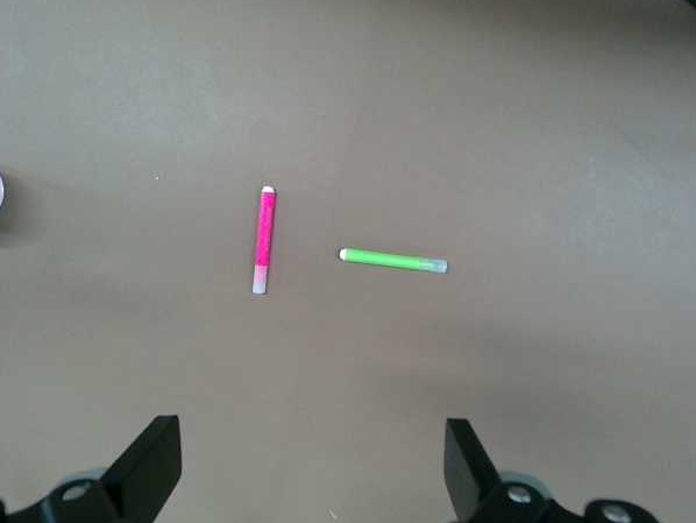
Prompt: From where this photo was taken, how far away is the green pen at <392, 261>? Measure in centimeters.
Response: 56.5 cm

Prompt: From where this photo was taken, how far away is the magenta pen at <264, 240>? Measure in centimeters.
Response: 55.8 cm

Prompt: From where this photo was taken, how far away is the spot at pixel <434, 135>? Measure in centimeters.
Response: 54.8 cm

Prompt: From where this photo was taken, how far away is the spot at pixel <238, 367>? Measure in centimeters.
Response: 58.9 cm

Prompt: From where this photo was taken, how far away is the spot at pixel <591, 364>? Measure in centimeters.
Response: 58.5 cm

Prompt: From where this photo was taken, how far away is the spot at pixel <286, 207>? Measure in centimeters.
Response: 56.1 cm

